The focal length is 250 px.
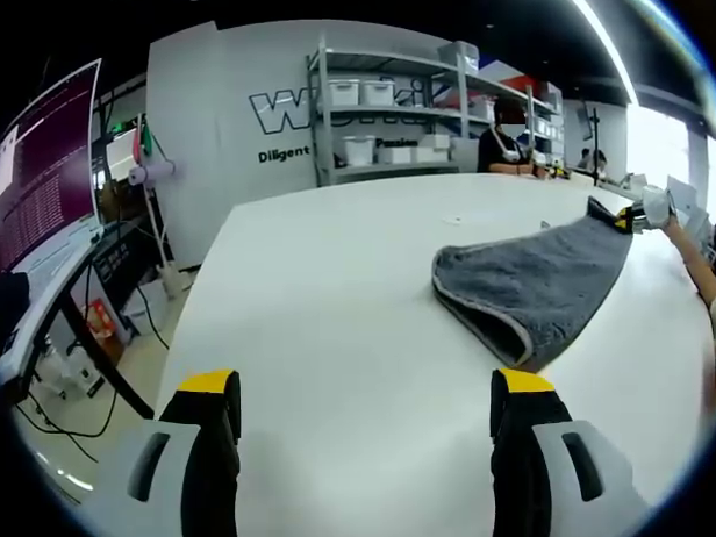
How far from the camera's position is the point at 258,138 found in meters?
2.056

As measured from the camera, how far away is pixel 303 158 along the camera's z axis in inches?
91.20

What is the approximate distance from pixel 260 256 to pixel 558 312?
1.309 feet

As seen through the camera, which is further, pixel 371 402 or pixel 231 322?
pixel 231 322

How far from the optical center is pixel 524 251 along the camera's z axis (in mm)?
267

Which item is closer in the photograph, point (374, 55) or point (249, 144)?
point (374, 55)

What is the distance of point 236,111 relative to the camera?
1.818 metres

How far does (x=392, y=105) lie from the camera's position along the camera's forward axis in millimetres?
1832

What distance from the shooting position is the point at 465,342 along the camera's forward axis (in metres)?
0.184

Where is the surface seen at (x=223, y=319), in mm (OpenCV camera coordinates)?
(-146, 55, 237)

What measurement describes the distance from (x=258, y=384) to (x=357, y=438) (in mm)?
86

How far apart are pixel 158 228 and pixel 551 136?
550.0 centimetres

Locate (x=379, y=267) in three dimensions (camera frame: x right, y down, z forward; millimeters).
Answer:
(27, -1, 310)

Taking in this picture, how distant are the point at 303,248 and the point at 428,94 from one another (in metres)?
3.103

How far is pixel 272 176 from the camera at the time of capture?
2268 millimetres

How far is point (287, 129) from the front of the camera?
212.7 cm

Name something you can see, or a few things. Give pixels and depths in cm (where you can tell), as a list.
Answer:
- white table (336,324): 22.2 cm
- grey towel (534,284): 21.4 cm
- monitor (40,180)
- person (507,144): 131.5 cm

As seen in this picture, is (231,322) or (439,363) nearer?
(439,363)
